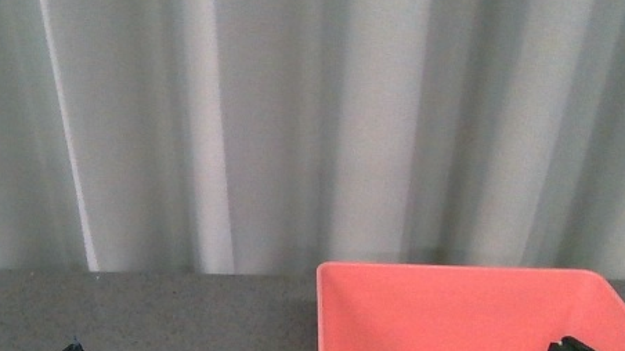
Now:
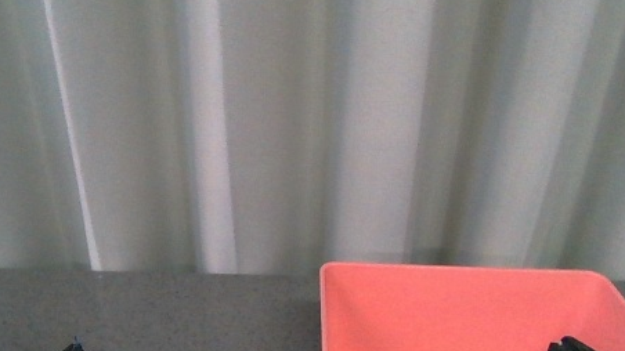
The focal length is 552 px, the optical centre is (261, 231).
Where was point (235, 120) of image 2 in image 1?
[232, 121]
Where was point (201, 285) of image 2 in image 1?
[198, 285]
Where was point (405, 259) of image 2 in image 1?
[403, 258]
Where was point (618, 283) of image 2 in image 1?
[615, 283]
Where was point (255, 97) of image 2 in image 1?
[251, 97]
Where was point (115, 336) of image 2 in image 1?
[112, 337]
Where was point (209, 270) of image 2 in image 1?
[206, 270]
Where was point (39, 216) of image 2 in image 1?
[36, 217]
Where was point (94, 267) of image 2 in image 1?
[92, 268]
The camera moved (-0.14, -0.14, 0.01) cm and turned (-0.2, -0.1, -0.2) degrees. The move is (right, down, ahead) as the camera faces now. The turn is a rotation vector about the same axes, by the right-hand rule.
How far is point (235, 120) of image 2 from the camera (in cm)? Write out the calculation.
Same point in image 1: (232, 121)
Lens distortion: small
With the camera's turn undone = (232, 121) rotated by (0.2, 0.1, 0.2) degrees = (233, 119)
Shift in x = 233 - 235 = -2 px, too small to triangulate
Estimated depth ≈ 56.5 cm
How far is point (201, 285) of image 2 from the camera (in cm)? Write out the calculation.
Same point in image 1: (198, 285)
Lens distortion: small
With the camera's turn undone = (198, 285) rotated by (0.2, 0.1, 0.2) degrees = (199, 283)
Shift in x = 199 - 201 = -2 px, too small to triangulate
Estimated depth ≈ 63.8 cm
